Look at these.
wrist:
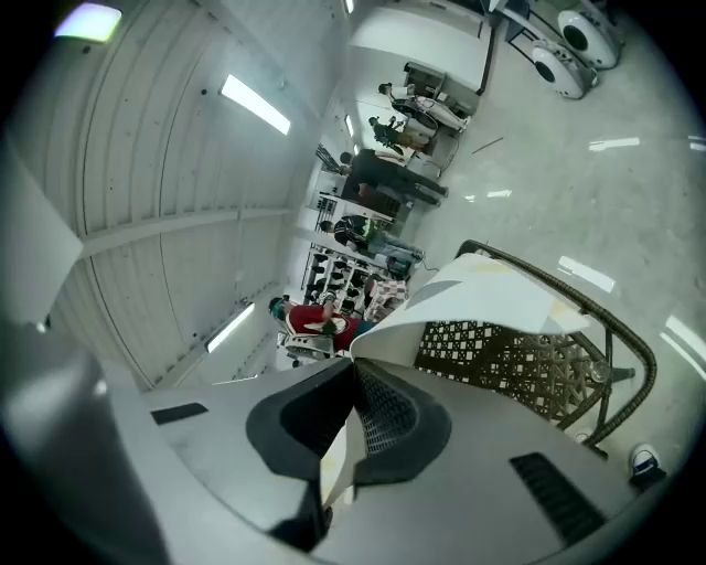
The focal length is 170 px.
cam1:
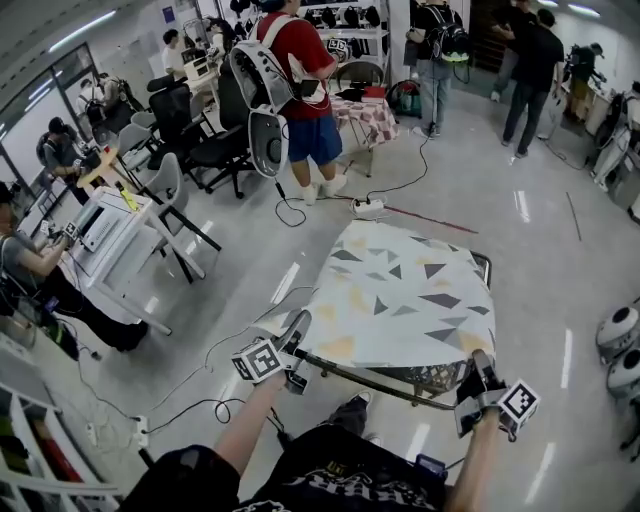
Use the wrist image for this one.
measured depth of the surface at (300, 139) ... 277 cm.
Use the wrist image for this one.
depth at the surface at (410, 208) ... 331 cm.
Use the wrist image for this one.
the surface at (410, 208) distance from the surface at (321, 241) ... 211 cm.
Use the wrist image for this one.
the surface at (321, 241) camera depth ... 374 cm.
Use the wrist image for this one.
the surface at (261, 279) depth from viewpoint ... 371 cm.
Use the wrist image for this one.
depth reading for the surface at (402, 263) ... 310 cm.
